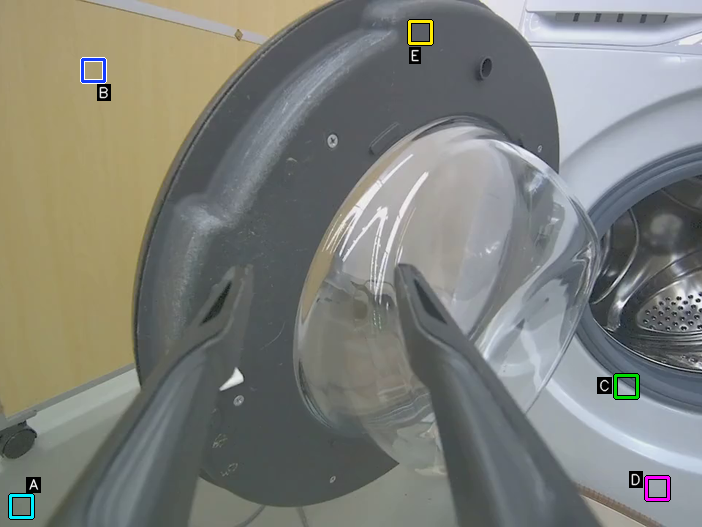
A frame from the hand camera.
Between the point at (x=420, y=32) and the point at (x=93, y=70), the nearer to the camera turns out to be the point at (x=420, y=32).
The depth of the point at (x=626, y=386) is 0.513 m.
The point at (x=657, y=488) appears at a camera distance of 0.504 m.
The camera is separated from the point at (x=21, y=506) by 0.548 m.
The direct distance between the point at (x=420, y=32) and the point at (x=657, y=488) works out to 0.665 m.
